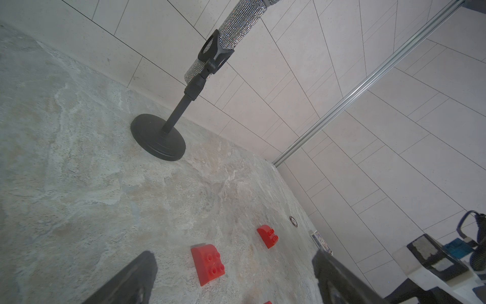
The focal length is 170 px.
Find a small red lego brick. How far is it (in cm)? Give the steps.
Location: (206, 257)
Edges: (196, 267), (220, 260)
Apparent size = √((220 − 196)² + (267 − 260)²) = 25 px
Physical size ≈ 3.3 cm
Depth = focal length × physical size / apparent size = 170 × 3.3 / 25 = 22.4 cm
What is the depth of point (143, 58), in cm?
37.5
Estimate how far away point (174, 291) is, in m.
0.190
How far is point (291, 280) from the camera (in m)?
0.355
